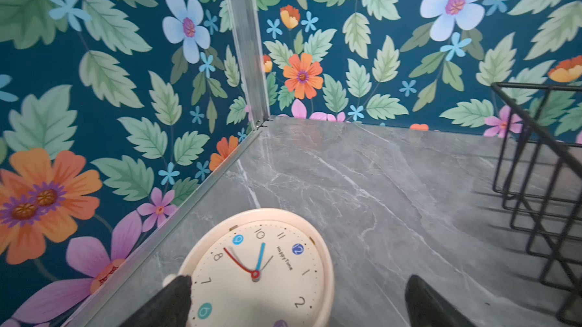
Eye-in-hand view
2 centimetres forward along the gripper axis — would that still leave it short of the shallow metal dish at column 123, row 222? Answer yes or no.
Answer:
No shallow metal dish in this image
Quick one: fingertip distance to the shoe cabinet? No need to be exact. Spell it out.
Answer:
Shoe cabinet not found
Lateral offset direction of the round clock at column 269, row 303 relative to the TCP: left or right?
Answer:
Left
